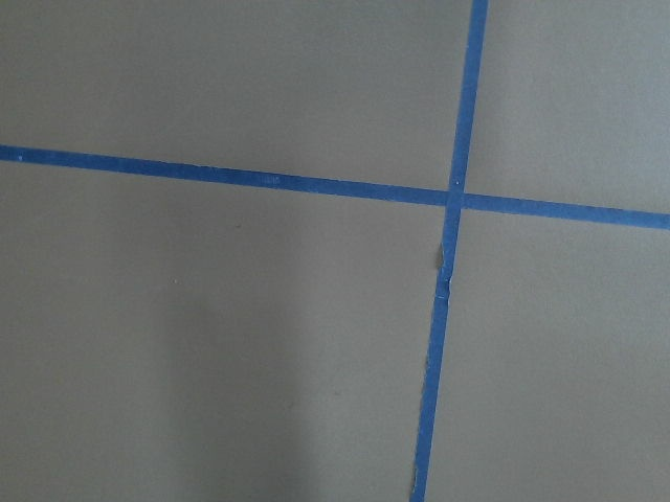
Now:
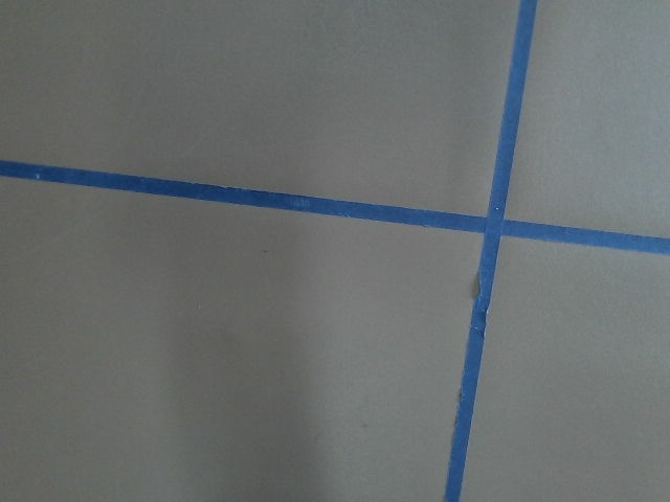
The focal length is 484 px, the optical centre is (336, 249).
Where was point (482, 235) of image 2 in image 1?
[443, 209]
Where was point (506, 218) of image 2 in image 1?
[465, 191]
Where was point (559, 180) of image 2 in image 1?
[515, 155]
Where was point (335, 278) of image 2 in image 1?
[305, 252]
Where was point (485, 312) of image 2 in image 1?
[448, 281]
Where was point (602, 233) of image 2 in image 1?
[557, 205]
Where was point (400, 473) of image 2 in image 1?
[371, 439]
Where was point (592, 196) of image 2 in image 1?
[546, 169]
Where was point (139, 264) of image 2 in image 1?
[118, 240]
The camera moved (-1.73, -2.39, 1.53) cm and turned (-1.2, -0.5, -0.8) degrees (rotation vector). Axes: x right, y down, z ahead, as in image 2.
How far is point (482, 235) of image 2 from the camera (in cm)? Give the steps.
Match in image 1: (443, 209)
Lens distortion: small
Corrected for the turn = (443, 209) rotated by (1.2, 0.5, 0.8) degrees = (448, 200)
Shift in y = 200 - 235 = -35 px
Pixels from centre = 200 - 249 = -49 px
Depth = (focal length · move down - pixels from centre · move ahead) / shift = (484 · (-2.39) - (-49) · 1.53) / (-35) = (-1156.76 - (-74.97)) / (-35) = -1081.79 / (-35) = 30.9 cm
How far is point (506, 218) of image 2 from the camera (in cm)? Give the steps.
Match in image 1: (465, 191)
Lens distortion: small
Corrected for the turn = (465, 191) rotated by (1.2, 0.5, 0.8) degrees = (471, 182)
Shift in y = 182 - 218 = -36 px
Pixels from centre = 182 - 249 = -67 px
Depth = (focal length · move down - pixels from centre · move ahead) / shift = (484 · (-2.39) - (-67) · 1.53) / (-36) = (-1156.76 - (-102.51)) / (-36) = -1054.25 / (-36) = 29.3 cm
